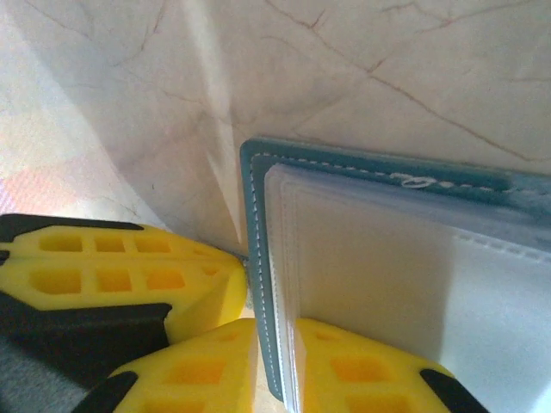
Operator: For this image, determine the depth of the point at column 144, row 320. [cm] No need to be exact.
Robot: From where the picture was taken, the point at column 144, row 320 is about 7 centimeters away.
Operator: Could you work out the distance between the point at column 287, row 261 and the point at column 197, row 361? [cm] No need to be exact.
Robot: The point at column 197, row 361 lies at a distance from the point at column 287, row 261 of about 3 centimeters.
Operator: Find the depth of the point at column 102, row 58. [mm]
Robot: The point at column 102, row 58 has a depth from the camera of 111 millimeters.
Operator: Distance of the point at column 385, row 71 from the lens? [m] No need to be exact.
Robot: The range from the camera to the point at column 385, row 71 is 0.06 meters.
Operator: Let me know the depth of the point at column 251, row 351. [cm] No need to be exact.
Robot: Looking through the camera, the point at column 251, row 351 is about 8 centimeters away.
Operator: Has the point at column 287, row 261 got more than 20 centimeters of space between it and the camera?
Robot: No.
